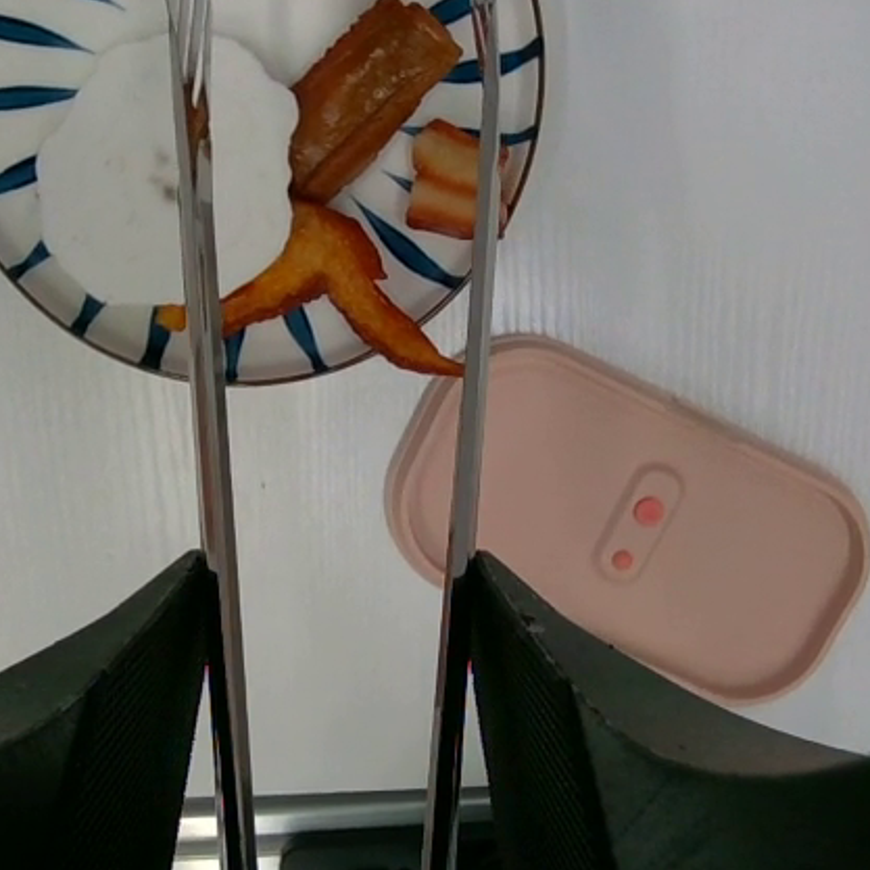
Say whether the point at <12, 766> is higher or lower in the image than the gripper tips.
Lower

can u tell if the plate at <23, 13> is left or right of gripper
Left

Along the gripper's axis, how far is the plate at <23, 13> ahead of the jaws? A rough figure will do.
21 cm

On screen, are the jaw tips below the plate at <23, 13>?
Yes

